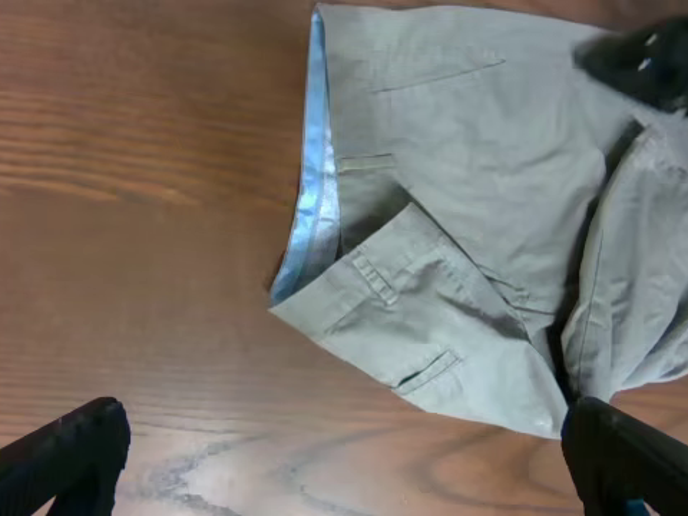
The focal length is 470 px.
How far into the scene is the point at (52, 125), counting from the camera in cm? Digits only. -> 36.1
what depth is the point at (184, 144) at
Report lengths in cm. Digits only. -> 38.1
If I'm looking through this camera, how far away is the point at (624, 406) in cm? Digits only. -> 44.4
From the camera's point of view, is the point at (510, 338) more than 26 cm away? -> Yep
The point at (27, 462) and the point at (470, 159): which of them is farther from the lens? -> point at (470, 159)
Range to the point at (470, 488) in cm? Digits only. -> 40.4
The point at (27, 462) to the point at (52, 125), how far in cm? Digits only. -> 37.0
